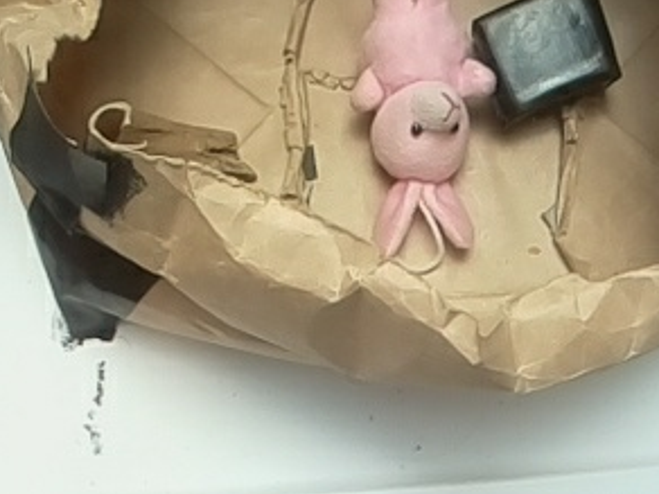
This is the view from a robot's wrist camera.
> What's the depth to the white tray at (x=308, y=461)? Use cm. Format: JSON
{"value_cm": 27.1}
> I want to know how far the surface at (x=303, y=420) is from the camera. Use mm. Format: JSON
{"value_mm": 275}
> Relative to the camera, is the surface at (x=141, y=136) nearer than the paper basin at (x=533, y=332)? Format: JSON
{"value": false}
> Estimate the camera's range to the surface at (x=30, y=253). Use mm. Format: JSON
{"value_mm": 292}
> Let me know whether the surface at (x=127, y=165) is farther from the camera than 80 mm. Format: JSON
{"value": true}
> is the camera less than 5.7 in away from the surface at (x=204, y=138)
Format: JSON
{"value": false}
